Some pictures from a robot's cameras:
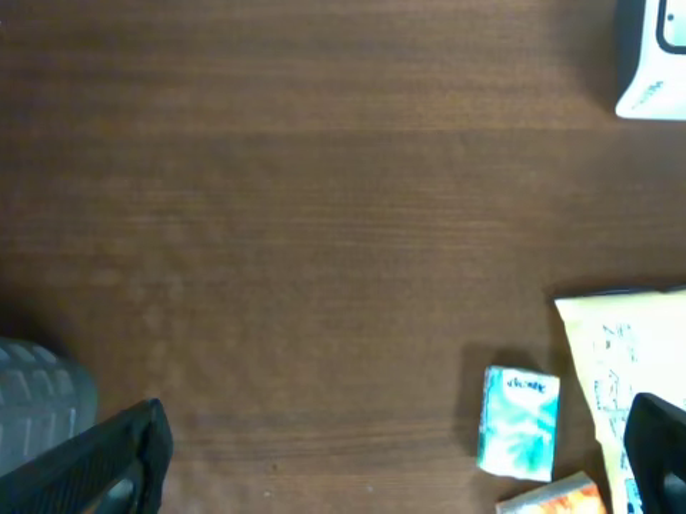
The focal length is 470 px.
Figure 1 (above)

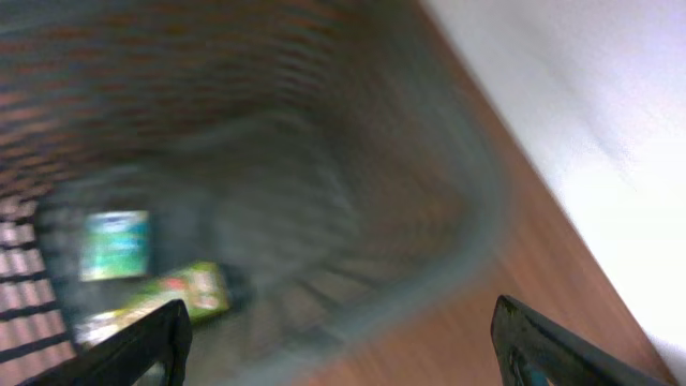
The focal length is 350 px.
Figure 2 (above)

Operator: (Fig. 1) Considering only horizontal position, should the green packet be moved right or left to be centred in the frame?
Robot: left
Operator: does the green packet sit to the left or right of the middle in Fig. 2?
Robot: left
